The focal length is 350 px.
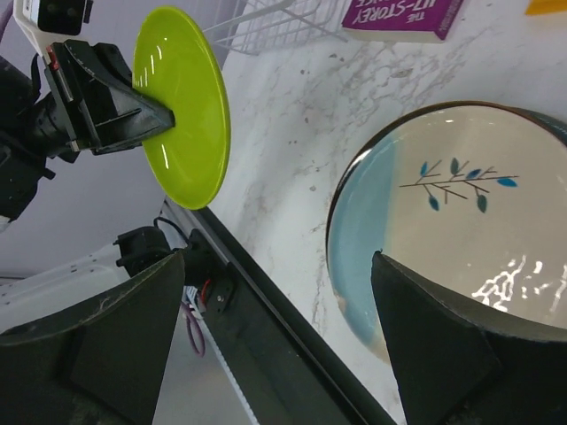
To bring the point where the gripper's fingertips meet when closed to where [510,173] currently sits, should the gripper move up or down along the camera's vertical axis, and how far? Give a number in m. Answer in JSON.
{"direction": "up", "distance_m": 0.048}

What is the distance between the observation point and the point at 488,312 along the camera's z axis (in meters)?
0.084

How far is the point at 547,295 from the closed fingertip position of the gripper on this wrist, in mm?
168

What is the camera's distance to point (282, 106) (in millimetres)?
538

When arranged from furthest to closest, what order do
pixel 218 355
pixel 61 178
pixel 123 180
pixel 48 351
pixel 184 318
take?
1. pixel 123 180
2. pixel 61 178
3. pixel 184 318
4. pixel 218 355
5. pixel 48 351

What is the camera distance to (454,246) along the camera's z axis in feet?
0.827

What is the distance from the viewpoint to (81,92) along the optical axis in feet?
1.012

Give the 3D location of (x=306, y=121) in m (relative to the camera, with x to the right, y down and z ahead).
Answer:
(0.034, -0.129, 0.487)

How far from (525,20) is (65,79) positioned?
39.7 cm

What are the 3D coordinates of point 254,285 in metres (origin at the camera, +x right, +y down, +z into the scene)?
(-0.040, 0.107, 0.514)

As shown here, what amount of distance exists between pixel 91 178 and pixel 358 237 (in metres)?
0.650

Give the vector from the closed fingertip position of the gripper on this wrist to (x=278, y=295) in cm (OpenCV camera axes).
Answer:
(-0.2, 9.0, 32.0)

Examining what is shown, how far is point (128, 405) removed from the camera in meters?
0.093

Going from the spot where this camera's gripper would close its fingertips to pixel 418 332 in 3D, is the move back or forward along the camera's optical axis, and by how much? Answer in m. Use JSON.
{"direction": "back", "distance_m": 0.050}

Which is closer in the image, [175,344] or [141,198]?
[175,344]

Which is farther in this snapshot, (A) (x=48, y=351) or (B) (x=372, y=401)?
(B) (x=372, y=401)

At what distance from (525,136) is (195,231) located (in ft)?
1.841

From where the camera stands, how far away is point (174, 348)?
66.1 centimetres

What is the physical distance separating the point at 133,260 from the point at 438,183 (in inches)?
16.29

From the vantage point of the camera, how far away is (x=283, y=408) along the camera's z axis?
412 mm

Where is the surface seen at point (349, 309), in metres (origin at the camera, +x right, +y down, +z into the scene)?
(0.061, 0.087, 0.313)

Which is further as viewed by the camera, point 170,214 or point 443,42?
point 170,214

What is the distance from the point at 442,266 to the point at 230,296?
0.355 metres

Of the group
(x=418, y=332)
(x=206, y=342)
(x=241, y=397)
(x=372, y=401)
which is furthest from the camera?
(x=206, y=342)

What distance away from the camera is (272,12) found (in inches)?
24.26

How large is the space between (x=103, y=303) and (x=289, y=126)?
453mm

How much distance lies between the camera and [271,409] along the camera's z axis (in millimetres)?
428
